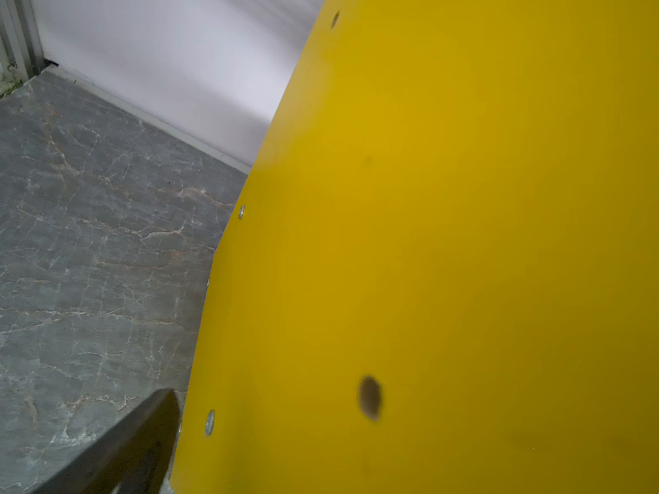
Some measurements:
depth of point (x=211, y=40) Answer: about 316 mm
For my depth test, please say which of point (x=81, y=100) and point (x=106, y=241) is the farther object. Answer: point (x=81, y=100)
Distance from point (x=106, y=241) to point (x=355, y=215)? Answer: about 315 mm
In this picture, how far from the camera is point (x=31, y=134)? Answer: about 284 mm
Measured from the camera, is point (x=66, y=76) farther than point (x=355, y=215)? Answer: yes
Give me the range from the camera to point (x=73, y=256). Answer: about 257 mm
